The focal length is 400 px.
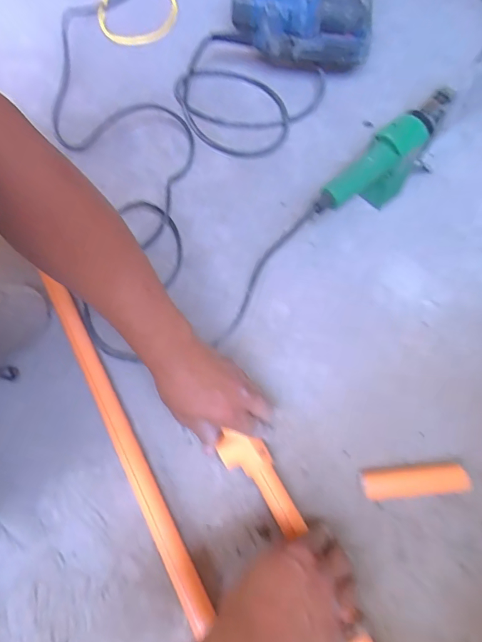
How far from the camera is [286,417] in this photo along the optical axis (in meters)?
0.486

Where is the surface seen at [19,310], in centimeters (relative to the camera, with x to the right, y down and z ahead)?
(-28.2, -1.3, 50.9)

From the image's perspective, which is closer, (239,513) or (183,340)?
(183,340)

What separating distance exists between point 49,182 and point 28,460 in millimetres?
343

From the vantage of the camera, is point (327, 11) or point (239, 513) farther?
point (327, 11)

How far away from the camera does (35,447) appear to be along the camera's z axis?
0.477m

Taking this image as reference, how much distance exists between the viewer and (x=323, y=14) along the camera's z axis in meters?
0.687

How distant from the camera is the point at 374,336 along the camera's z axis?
0.522m

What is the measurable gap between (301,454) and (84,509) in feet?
0.832

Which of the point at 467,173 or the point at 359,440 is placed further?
the point at 467,173

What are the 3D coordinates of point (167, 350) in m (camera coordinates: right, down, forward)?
(-0.072, 0.028, 0.391)

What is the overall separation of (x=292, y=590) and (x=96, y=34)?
0.979 meters

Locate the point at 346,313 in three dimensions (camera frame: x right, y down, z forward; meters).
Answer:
(0.142, -0.010, 0.538)

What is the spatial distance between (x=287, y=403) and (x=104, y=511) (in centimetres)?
24.3

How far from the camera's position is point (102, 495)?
17.84 inches

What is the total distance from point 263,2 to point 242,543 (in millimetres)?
814

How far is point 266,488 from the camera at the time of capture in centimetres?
42.6

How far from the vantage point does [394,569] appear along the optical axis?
0.419 m

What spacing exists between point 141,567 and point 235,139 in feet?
2.018

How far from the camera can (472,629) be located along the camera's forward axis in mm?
399

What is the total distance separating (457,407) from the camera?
18.68 inches

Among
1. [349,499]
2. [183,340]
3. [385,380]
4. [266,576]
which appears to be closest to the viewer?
[266,576]

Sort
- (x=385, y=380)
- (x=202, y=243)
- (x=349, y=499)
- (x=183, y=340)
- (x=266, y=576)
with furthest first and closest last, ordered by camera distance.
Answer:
1. (x=202, y=243)
2. (x=385, y=380)
3. (x=349, y=499)
4. (x=183, y=340)
5. (x=266, y=576)
